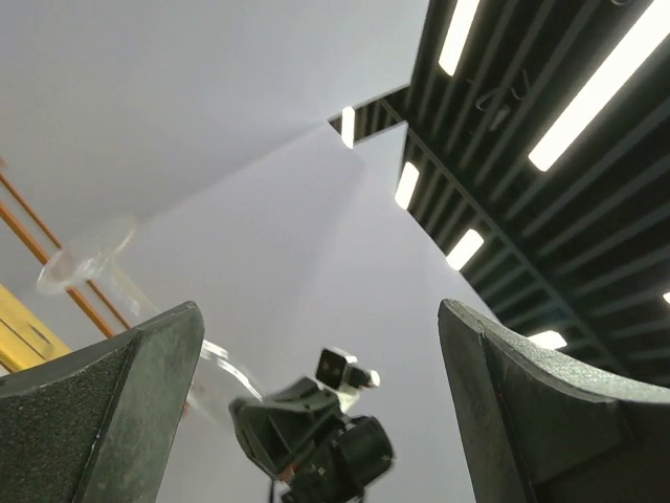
Prompt: What depth would a depth sensor at the camera report for the spot at pixel (x=443, y=50)? I need it in m.
Response: 2.26

Prompt: Is the spot at pixel (x=356, y=237) nearer to the camera than the spot at pixel (x=458, y=184), or the other way round?
Response: spot at pixel (x=356, y=237)

Prompt: Let me know the depth of the spot at pixel (x=618, y=153). I need it in m.
Response: 1.77

Prompt: Please tell me the depth of the spot at pixel (x=194, y=254) as seen from the camera. I need it in m.
Response: 1.02

Prompt: Estimate the real-world distance between the spot at pixel (x=458, y=184) and the spot at pixel (x=433, y=234). I need it in m.
Response: 0.81

Prompt: Give me the depth of the spot at pixel (x=557, y=75). I need it in m.
Response: 1.81

